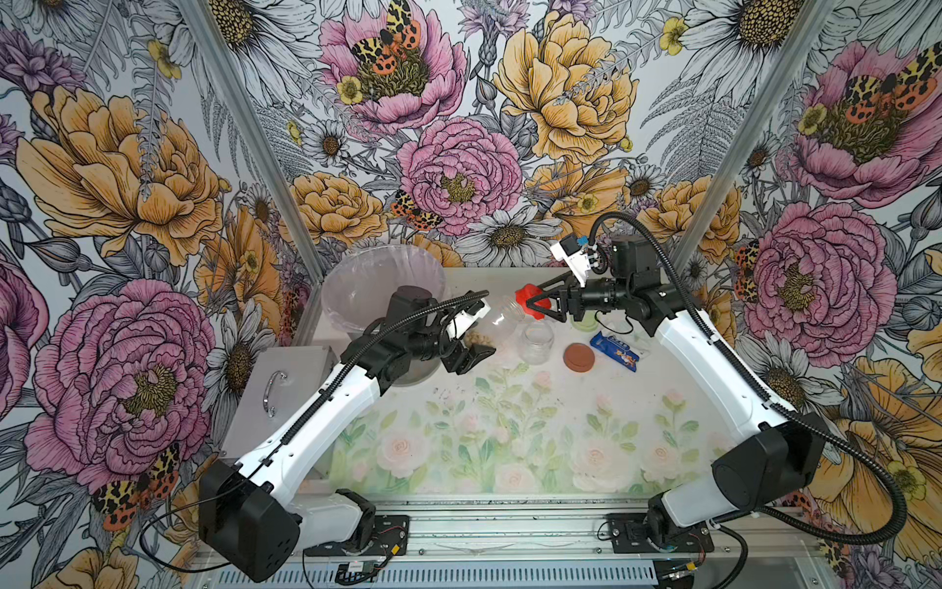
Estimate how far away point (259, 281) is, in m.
0.949
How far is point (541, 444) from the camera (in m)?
0.877
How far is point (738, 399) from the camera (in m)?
0.453
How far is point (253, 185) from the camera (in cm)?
92.8
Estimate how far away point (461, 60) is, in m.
0.812
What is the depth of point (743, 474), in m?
0.443
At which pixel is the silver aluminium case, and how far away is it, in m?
(276, 377), 0.777 m
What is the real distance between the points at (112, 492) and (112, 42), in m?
0.689
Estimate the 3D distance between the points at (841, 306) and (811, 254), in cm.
12.2
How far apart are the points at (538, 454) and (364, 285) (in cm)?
56.7
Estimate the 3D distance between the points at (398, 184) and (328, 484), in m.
0.765
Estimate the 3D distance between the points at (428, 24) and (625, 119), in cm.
49.5
